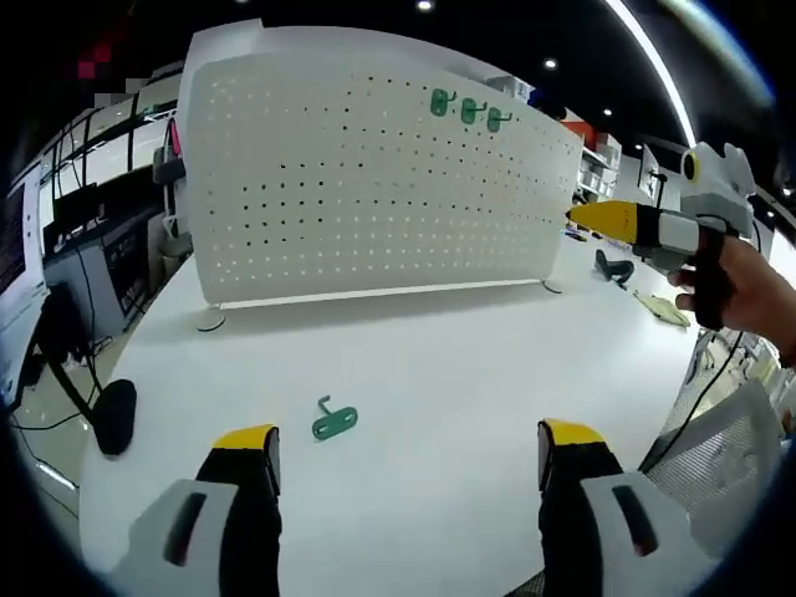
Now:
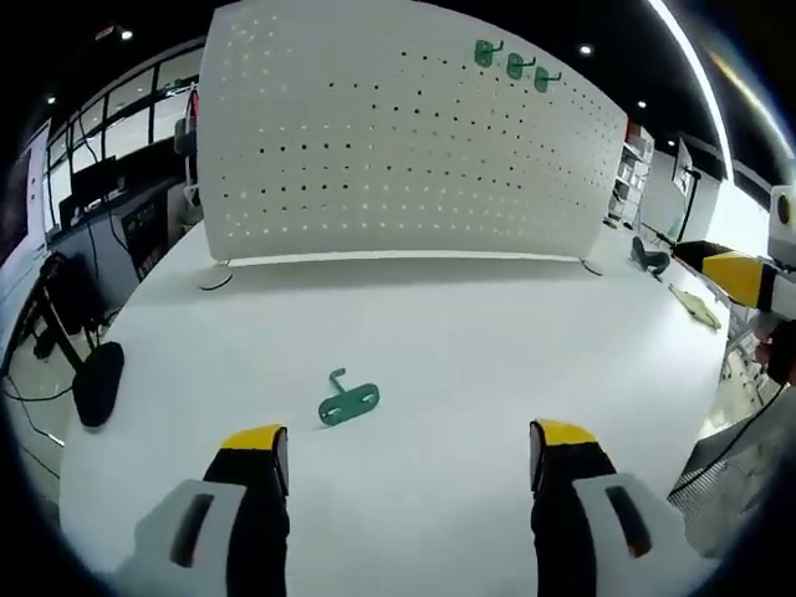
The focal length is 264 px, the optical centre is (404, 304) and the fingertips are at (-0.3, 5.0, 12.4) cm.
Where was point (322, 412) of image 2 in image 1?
[315, 430]
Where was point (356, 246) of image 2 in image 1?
[334, 288]
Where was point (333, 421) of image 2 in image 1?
[324, 436]
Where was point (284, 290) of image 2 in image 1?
[273, 330]
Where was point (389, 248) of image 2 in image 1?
[364, 287]
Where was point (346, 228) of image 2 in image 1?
[322, 273]
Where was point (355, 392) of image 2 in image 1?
[339, 414]
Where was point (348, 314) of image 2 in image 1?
[330, 349]
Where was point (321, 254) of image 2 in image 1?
[304, 296]
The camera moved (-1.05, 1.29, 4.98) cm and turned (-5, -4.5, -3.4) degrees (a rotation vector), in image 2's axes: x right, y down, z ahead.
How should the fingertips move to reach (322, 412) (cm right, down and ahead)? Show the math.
Match in image 1: (315, 430)
Lens distortion: too large to triangulate
Depth ≈ 15.3 cm
Right of the camera ≈ -5.2 cm
Down from the camera ≈ 6.9 cm
From the fingertips = (right, down, depth) − fingertips = (-5.2, 6.9, 15.3) − (-0.3, 5.0, 12.4) = (-4.9, 1.9, 2.9) cm
Would the fingertips close on that exact spot? no
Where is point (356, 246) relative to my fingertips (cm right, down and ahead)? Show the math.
Match in image 1: (334, 288)
Lens distortion: small
With the camera's turn undone = (334, 288) rotated by (5, 4.5, 3.4) degrees = (357, 262)
Shift in y = 262 − 246 = 16 px
Pixels from centre = 262 − 304 = -42 px
Depth = (focal length × move down − pixels from centre × move ahead) ÷ shift = (264 × 1.29 − (-42) × 4.98) ÷ 16 = (340.56 − (-209.16)) ÷ 16 = 549.72 ÷ 16 = 34.4 cm
Right of the camera ≈ -6.4 cm
Down from the camera ≈ -7.8 cm
From the fingertips = (right, down, depth) − fingertips = (-6.4, -7.8, 34.4) − (-0.3, 5.0, 12.4) = (-6.1, -12.8, 22.0) cm
Would the fingertips close on that exact spot? no
